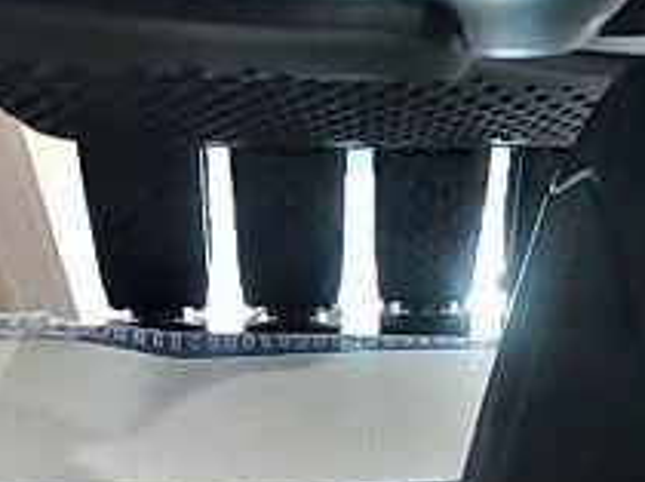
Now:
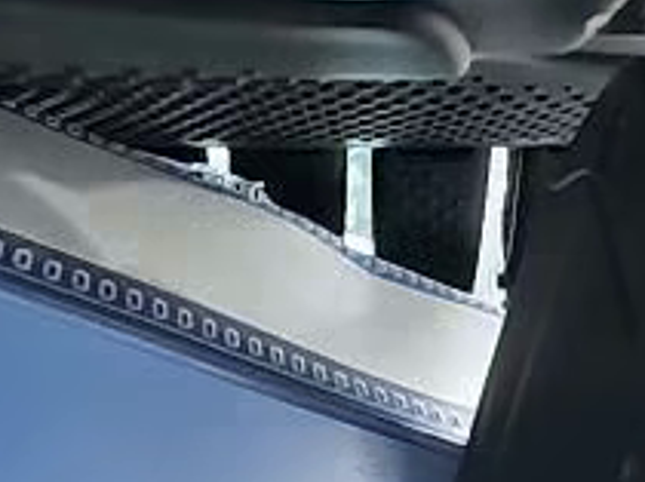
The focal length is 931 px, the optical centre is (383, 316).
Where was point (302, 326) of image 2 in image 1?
[304, 461]
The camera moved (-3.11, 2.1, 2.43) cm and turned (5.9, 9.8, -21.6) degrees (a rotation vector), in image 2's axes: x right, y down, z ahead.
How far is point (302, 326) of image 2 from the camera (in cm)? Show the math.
Same point in image 1: (304, 461)
Lens distortion: small
Without the rotation = (304, 461) rotated by (-5.9, -9.8, 21.6) degrees = (70, 493)
Disparity in x = 70 − 302 = -232 px
Pixels from centre = 70 − 383 = -313 px
Depth = (focal length × move right − pixels from centre × move ahead) / disparity = (931 × (-3.11) − (-313) × 2.43) / (-232) = (-2895.41 − (-760.59)) / (-232) = -2134.82 / (-232) = 9.2 cm
